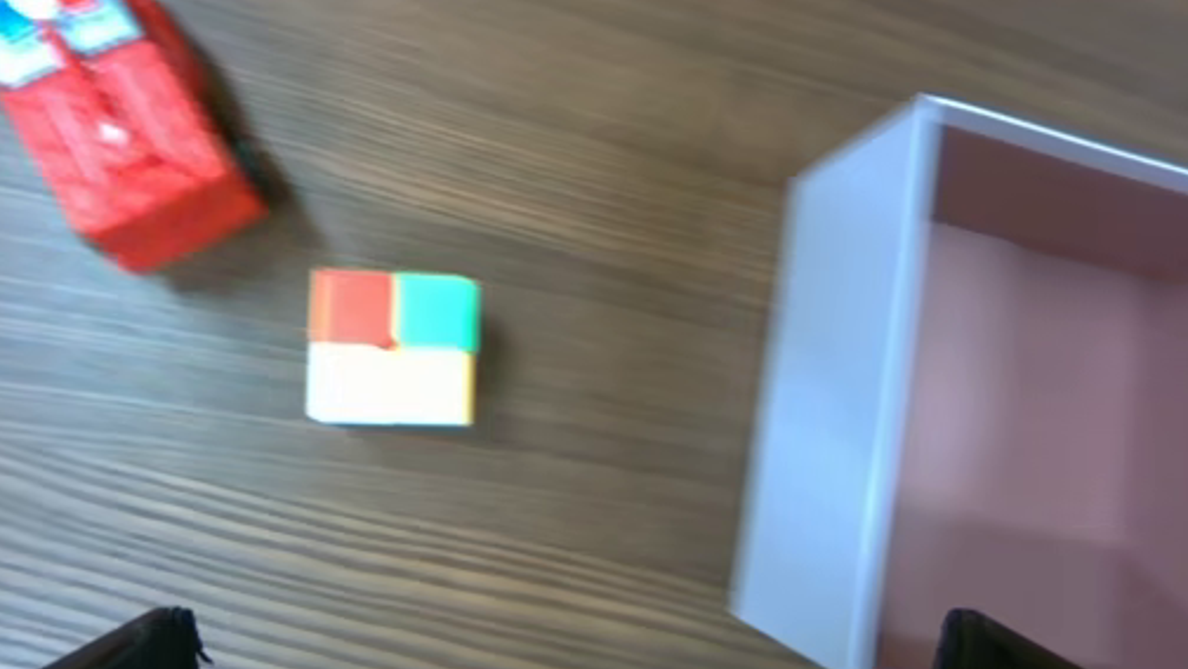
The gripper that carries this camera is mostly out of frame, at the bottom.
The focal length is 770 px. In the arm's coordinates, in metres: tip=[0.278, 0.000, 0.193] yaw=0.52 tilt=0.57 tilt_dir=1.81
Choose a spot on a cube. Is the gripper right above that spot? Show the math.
Cube: pixel (394, 335)
Where the gripper would land: (472, 507)
Gap right in the picture ≈ -0.029 m
Gap up in the picture ≈ 0.059 m
Picture right, in the arm's axes = (cos(yaw), sin(yaw)) = (cos(0.52), sin(0.52)) = (0.868, 0.497)
Picture up, in the arm's axes = (-sin(yaw), cos(yaw)) = (-0.497, 0.868)
Move = gap right × picture right + gap up × picture up = -0.029 × (0.868, 0.497) + 0.059 × (-0.497, 0.868) = (-0.054, 0.037) m
Goal = tip + move = (0.278, 0.000) + (-0.054, 0.037) = (0.224, 0.037) m
Length of the move = √((-0.054)² + 0.037²) = 0.065 m
Lined up (within 0.02 m)? 0.065 ≥ 0.02, so no
